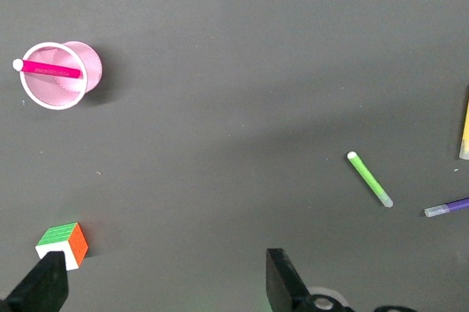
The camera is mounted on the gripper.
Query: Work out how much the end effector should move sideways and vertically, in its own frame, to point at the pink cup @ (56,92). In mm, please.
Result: Left: 192 mm and up: 107 mm
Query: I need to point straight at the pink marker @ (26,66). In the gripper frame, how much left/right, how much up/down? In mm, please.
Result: Left: 199 mm and up: 136 mm
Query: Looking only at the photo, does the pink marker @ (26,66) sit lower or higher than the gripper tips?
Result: Higher
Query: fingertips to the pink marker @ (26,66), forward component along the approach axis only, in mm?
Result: 284 mm
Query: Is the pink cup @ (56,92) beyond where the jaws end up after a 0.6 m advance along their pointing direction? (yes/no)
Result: No
